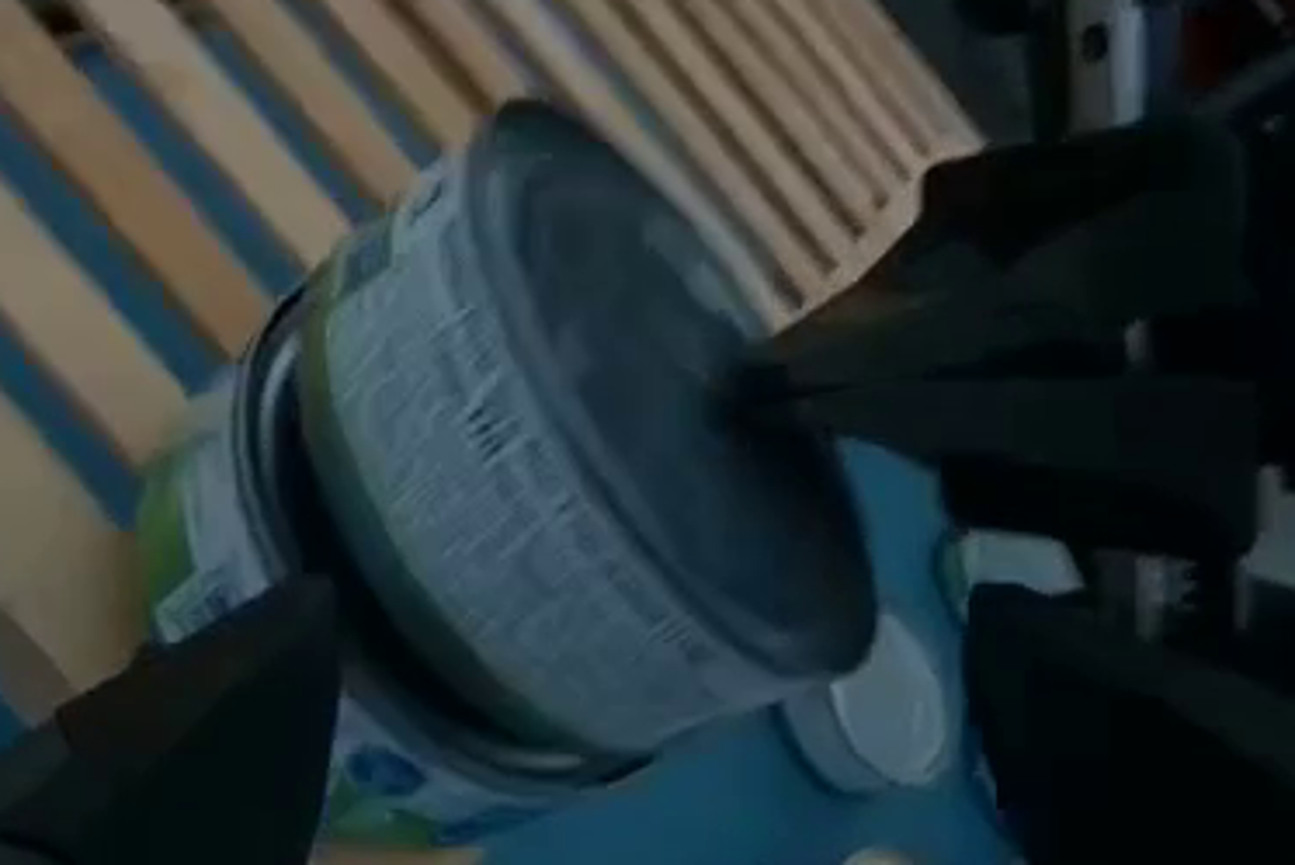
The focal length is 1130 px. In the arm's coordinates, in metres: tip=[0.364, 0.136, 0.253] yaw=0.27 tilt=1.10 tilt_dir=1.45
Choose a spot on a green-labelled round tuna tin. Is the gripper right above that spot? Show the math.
Green-labelled round tuna tin: pixel (432, 783)
Going straight down, the gripper lands at: (443, 759)
Gap right in the picture ≈ 0.003 m
Gap up in the picture ≈ -0.001 m
Picture right, in the arm's axes = (cos(yaw), sin(yaw)) = (cos(0.27), sin(0.27)) = (0.964, 0.267)
Picture up, in the arm's axes = (-sin(yaw), cos(yaw)) = (-0.267, 0.964)
Move = gap right * picture right + gap up * picture up = 0.003 * (0.964, 0.267) + (-0.001) * (-0.267, 0.964) = (0.003, 0.000) m
Goal = tip + move = (0.364, 0.136) + (0.003, 0.000) = (0.367, 0.136) m
Distance to move = sqrt(0.003^2 + 0.000^2) = 0.003 m
Lined up (within 0.02 m)? 0.003 < 0.02, so yes
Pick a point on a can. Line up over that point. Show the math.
Can: pixel (602, 540)
Going straight down, the gripper lands at: (443, 759)
Gap right in the picture ≈ -0.002 m
Gap up in the picture ≈ 0.013 m
Picture right, in the arm's axes = (cos(yaw), sin(yaw)) = (cos(0.27), sin(0.27)) = (0.964, 0.267)
Picture up, in the arm's axes = (-sin(yaw), cos(yaw)) = (-0.267, 0.964)
Move = gap right * picture right + gap up * picture up = -0.002 * (0.964, 0.267) + 0.013 * (-0.267, 0.964) = (-0.005, 0.012) m
Goal = tip + move = (0.364, 0.136) + (-0.005, 0.012) = (0.359, 0.148) m
Distance to move = sqrt((-0.005)^2 + 0.012^2) = 0.013 m
Lined up to begin with (within 0.02 m)? 0.013 < 0.02, so yes
